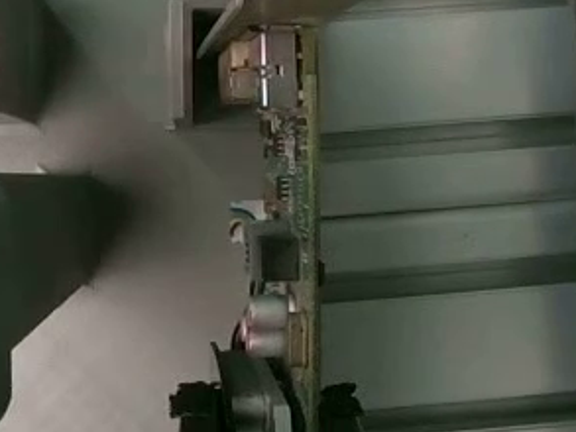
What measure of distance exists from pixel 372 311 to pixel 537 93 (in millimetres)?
77

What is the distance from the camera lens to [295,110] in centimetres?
13.8

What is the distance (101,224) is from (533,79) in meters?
0.128

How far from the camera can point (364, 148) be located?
0.723 ft

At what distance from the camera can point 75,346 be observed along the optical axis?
8.28 inches

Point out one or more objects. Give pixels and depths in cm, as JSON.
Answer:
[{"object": "gpu", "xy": [291, 169], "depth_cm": 14.8}]

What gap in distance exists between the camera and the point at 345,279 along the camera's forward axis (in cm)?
22.2

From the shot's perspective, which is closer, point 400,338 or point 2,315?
point 2,315

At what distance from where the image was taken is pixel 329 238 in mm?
221

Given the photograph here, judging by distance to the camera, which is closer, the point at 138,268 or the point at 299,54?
the point at 299,54

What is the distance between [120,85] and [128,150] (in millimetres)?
18

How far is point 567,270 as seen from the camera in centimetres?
22.7

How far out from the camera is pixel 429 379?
0.226m

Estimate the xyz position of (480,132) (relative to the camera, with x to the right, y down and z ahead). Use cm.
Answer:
(5.4, -2.4, 22.3)

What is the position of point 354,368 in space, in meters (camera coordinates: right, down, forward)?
(0.019, 0.043, 0.224)

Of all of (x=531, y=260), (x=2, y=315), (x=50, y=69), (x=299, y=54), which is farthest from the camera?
(x=531, y=260)

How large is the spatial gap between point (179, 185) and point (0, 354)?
0.426 feet

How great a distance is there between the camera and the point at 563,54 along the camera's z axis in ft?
0.733
